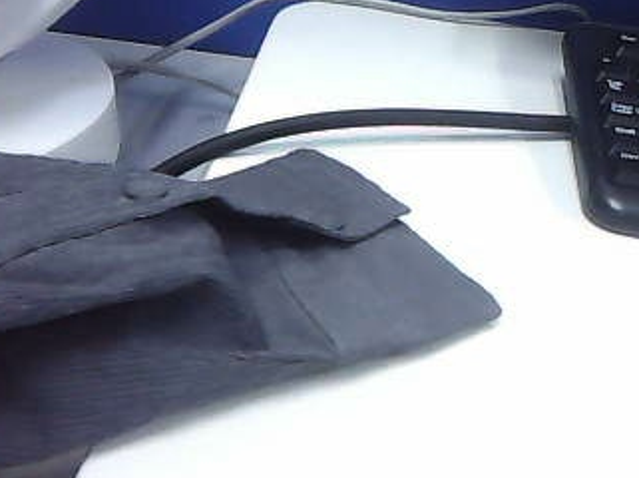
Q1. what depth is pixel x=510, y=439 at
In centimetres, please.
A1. About 25.0 cm from the camera.

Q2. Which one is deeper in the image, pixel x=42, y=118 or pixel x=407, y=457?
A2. Farther: pixel x=42, y=118

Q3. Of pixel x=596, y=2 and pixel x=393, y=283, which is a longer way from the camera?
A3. It's pixel x=596, y=2.

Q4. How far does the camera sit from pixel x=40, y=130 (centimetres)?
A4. Somewhere near 37.1 cm.

